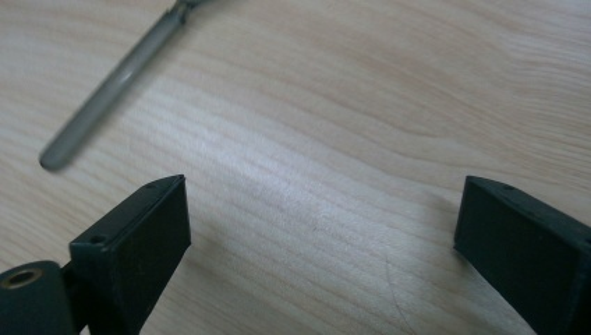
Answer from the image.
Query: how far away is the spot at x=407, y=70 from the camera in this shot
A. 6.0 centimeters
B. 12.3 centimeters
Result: B
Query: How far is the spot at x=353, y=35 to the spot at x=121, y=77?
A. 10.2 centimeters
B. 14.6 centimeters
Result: A
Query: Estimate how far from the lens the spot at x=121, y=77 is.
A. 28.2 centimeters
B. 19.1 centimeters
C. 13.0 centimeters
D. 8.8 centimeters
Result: C
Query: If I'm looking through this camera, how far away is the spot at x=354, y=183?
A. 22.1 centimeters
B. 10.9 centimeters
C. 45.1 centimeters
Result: B
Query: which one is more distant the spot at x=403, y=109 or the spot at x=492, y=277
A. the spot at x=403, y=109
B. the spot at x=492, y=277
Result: A
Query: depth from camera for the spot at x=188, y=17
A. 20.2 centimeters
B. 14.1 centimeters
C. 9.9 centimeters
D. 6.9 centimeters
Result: B
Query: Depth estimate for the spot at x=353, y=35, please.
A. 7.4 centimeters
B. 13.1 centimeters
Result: B
